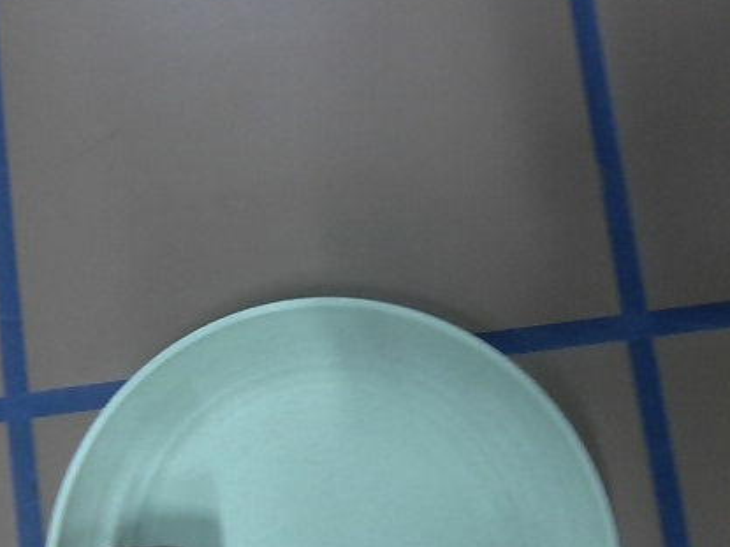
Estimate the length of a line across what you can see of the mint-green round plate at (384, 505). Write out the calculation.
Real size ≈ 19.6 cm
Edges: (51, 523), (613, 523)
Size in pixels = 613 - 51 = 562 px
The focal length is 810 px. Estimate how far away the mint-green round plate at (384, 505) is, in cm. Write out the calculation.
Depth = focal length × real size / size in pixels = 810 × 19.6 / 562 = 28.2 cm
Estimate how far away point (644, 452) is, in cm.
30.6
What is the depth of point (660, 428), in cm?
30.7
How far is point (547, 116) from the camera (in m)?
0.318
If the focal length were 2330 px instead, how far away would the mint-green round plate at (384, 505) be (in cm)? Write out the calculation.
Depth = focal length × real size / size in pixels = 2330 × 19.6 / 562 = 81.3 cm
